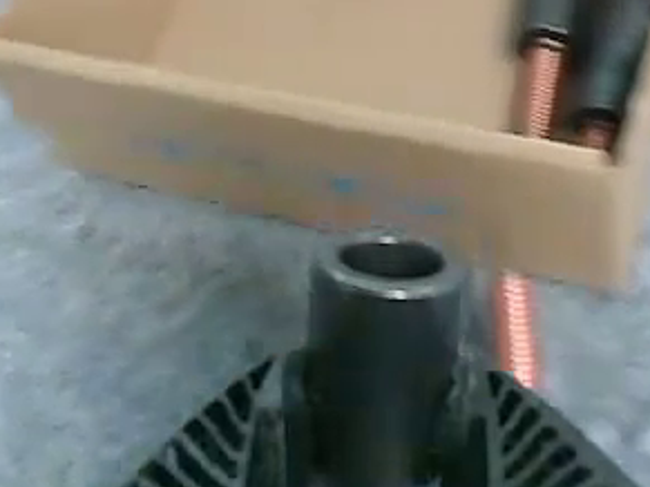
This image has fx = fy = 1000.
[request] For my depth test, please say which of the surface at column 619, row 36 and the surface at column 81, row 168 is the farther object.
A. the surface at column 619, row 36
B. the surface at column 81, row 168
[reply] B.
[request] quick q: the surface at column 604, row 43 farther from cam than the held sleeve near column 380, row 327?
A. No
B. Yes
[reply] B.
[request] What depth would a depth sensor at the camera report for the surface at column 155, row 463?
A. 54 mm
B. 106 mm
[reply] B.
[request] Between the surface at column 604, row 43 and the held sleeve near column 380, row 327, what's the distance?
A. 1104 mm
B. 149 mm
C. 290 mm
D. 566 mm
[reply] B.
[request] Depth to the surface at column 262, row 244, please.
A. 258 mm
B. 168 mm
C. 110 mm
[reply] A.
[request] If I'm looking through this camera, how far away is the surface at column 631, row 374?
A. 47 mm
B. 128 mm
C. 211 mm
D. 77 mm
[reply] C.
